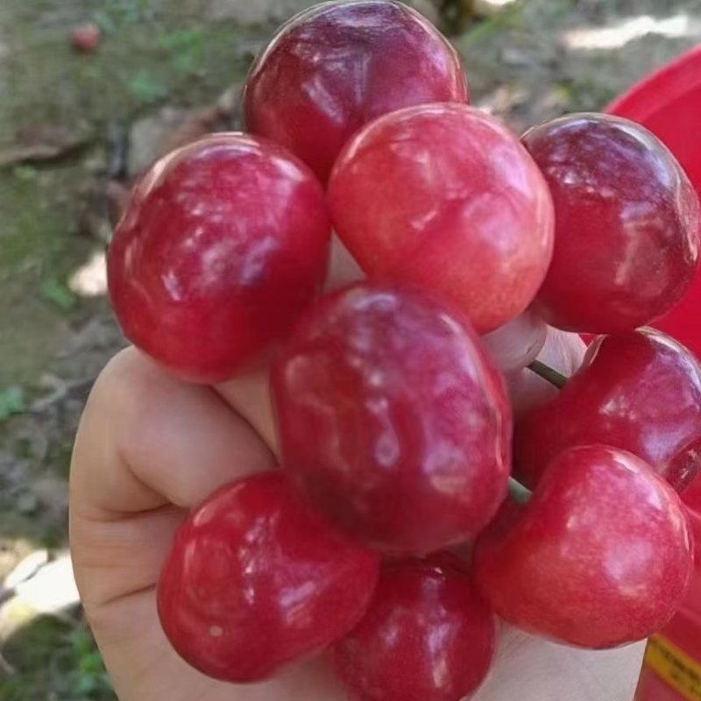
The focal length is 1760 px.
How far is the cherry at pixel 392,420 from where the picture was taken? Tell me briefly. The depth of the cherry at pixel 392,420 is 17.9 cm.
Let's figure out how wide the cherry at pixel 392,420 is. Tell me briefly. A grasp on the cherry at pixel 392,420 requires a jaw opening of about 2.8 cm.
